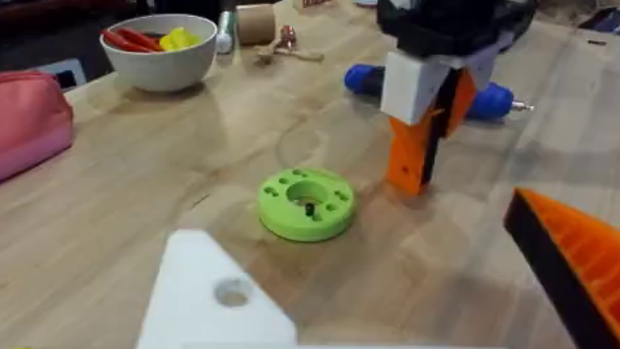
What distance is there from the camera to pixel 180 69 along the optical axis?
59.9 cm

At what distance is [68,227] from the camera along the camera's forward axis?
42.1 cm

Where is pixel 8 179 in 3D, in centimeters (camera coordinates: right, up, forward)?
(-31.3, -0.5, 47.8)

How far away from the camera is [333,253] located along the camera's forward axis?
39.9 centimetres

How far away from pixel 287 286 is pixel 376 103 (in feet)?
1.067

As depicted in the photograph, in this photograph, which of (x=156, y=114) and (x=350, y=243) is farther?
(x=156, y=114)

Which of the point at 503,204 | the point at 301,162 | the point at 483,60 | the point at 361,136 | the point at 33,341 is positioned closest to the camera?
the point at 33,341

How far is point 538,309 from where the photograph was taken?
358mm

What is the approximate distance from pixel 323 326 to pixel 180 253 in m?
0.201

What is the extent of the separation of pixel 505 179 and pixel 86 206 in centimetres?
41.6

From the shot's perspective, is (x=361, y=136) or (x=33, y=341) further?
(x=361, y=136)

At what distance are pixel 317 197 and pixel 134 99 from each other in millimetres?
327

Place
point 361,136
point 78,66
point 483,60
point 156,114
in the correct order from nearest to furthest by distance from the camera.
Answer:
point 483,60 < point 361,136 < point 156,114 < point 78,66

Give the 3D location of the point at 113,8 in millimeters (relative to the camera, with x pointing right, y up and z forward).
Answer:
(-1483, 1251, 3514)

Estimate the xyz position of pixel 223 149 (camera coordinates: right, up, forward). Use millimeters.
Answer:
(-97, 28, 528)

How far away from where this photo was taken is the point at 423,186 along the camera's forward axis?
463mm

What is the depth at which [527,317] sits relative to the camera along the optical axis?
352mm

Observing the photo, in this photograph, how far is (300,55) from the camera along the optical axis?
740 mm

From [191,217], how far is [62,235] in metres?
0.113

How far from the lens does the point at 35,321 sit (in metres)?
0.339

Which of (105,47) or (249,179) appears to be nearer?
(249,179)

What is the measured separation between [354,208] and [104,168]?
27.0 centimetres

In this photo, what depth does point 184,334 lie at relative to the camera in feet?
0.464
